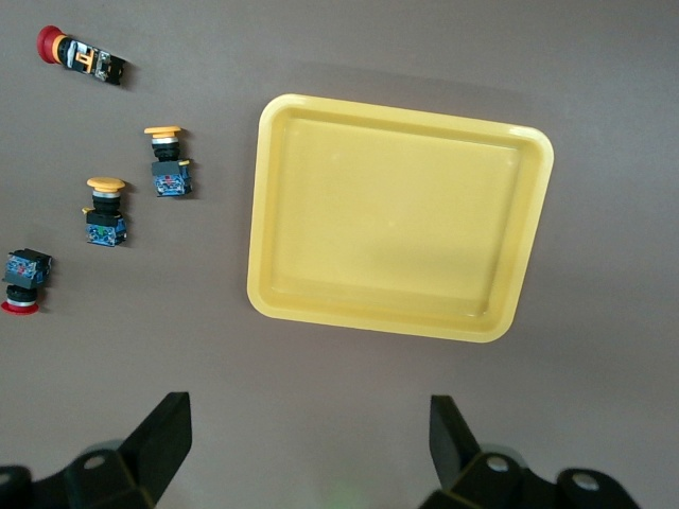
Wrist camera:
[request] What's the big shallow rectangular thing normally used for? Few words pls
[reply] holding or carrying small items
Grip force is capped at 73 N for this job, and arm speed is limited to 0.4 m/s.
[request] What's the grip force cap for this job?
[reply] The grip force cap is 73 N.
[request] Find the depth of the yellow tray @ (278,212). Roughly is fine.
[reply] 505mm
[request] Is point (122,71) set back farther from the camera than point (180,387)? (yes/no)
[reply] no
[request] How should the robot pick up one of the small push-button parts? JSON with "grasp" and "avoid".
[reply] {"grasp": "close the fingers gently around the sides of the body", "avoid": "pressing on the coloured cap or squeezing hard"}
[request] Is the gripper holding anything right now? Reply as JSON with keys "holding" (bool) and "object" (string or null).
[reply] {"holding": false, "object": null}
